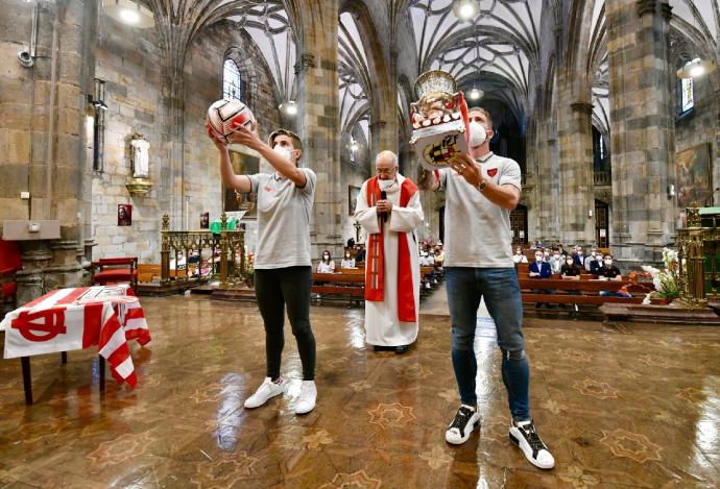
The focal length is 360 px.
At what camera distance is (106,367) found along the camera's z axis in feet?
10.6

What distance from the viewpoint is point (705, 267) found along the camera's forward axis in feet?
18.4

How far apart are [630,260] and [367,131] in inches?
1106

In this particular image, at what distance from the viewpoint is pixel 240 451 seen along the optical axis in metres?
1.90

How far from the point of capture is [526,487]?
1604mm

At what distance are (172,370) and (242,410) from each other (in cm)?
113

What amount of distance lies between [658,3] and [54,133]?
39.5 ft

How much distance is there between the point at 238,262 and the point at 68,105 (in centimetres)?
417

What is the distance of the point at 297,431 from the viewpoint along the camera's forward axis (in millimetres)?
2092

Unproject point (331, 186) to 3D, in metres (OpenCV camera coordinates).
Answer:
(-0.89, -1.81, 11.18)

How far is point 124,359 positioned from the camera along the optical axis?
265cm

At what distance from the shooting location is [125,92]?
41.3 feet

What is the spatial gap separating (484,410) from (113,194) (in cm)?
1371

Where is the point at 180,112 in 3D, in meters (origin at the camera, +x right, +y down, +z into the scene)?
(-7.25, -5.34, 14.55)

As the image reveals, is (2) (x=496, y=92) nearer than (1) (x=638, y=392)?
No

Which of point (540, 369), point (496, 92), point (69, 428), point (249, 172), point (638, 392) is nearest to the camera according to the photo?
point (69, 428)

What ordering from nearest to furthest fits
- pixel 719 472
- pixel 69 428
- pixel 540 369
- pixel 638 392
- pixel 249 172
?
pixel 719 472 → pixel 69 428 → pixel 638 392 → pixel 540 369 → pixel 249 172

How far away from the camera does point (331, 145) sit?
1110cm

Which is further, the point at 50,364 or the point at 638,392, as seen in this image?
the point at 50,364

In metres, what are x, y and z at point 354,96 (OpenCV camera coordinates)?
(-0.42, -10.77, 26.28)

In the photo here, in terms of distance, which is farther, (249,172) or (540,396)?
(249,172)

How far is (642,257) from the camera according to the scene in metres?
8.13

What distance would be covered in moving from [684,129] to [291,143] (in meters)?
25.0
